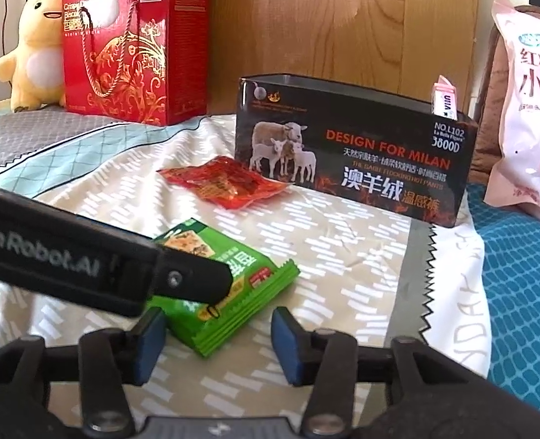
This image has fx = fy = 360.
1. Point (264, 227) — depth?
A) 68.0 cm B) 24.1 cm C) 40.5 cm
B)
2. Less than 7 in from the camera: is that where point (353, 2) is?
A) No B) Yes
A)
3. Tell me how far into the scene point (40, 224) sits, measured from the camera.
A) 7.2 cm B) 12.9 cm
A)
